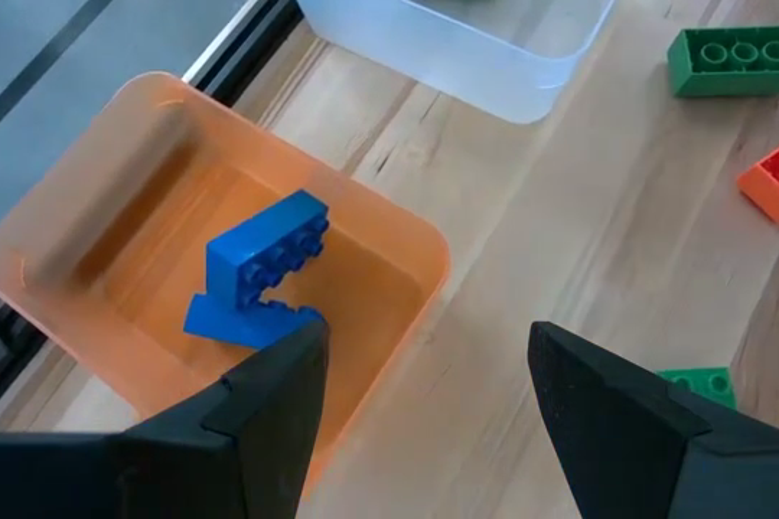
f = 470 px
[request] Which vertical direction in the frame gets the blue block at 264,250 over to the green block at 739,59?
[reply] up
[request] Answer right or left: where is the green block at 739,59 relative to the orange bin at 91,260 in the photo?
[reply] right
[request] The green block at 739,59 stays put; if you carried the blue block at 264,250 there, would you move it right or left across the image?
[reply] right
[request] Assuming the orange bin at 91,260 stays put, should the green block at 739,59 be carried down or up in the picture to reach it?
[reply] down
